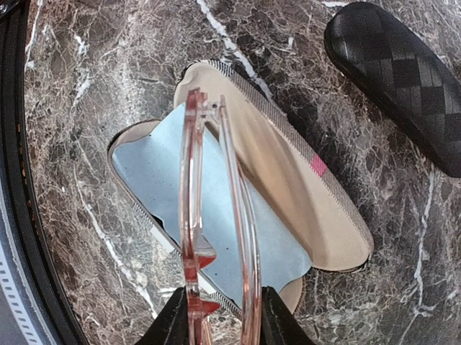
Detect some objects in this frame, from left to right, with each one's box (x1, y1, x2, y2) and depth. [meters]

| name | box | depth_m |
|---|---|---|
| open beige glasses case | [108, 60, 373, 316] | 0.135 |
| light blue cleaning cloth | [112, 104, 311, 308] | 0.140 |
| black textured glasses case | [324, 2, 461, 178] | 0.126 |

